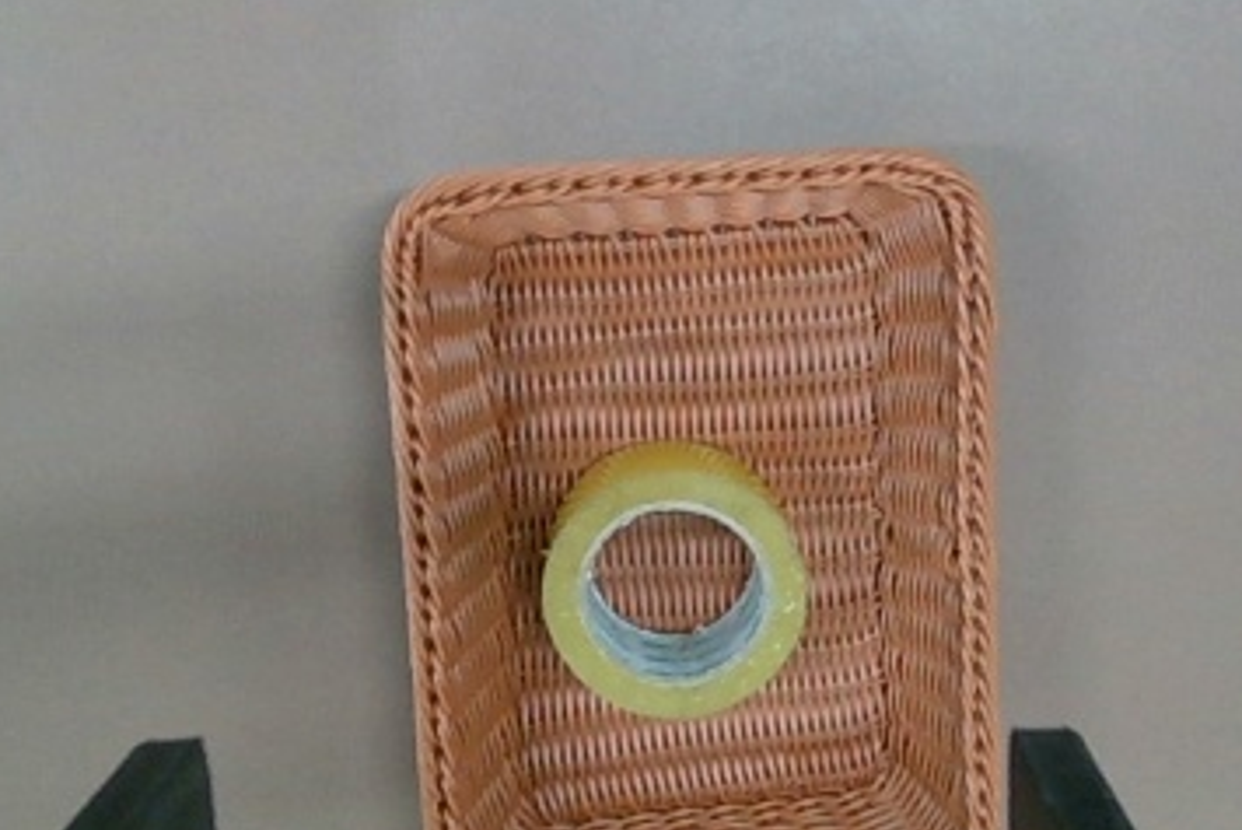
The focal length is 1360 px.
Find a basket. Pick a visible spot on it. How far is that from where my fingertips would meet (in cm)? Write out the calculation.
Where the fingertips would meet: at (612, 758), depth: about 16.4 cm
Basket: at (788, 309), depth: about 60.1 cm
Ahead = object depth - fingertip depth = 60.1 - 16.4 = 43.7 cm
Right of the fingertips: about 5.0 cm
Down from the fingertips: about -4.0 cm
Straight-line distance = sqrt(ahead^2 + right^2 + down^2) = sqrt(43.7^2 + 5.0^2 + (-4.0)^2) = 44.2 cm
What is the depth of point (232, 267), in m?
0.590
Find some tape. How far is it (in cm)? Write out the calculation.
Pixel: (673, 677)
Edge pixels: (675, 443), (675, 716)
Size in the image = 716 - 443 = 273 px
Physical size: about 11.6 cm
Depth = focal length * physical size / size in the image = 1360 * 11.6 / 273 = 57.8 cm
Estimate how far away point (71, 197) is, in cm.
58.2
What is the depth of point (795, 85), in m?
0.592
